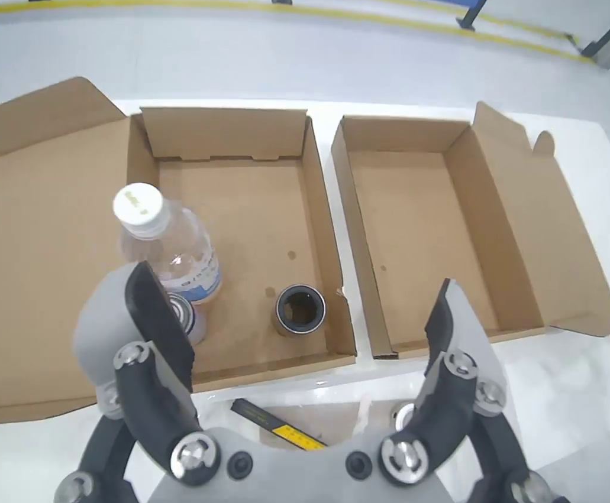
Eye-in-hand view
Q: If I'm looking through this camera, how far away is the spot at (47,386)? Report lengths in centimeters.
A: The depth is 24.0 centimetres.
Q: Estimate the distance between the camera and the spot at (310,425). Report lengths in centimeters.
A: 30.9 centimetres.
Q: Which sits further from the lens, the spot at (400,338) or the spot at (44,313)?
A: The spot at (400,338) is more distant.
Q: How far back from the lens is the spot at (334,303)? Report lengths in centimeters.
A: About 33.4 centimetres from the camera.
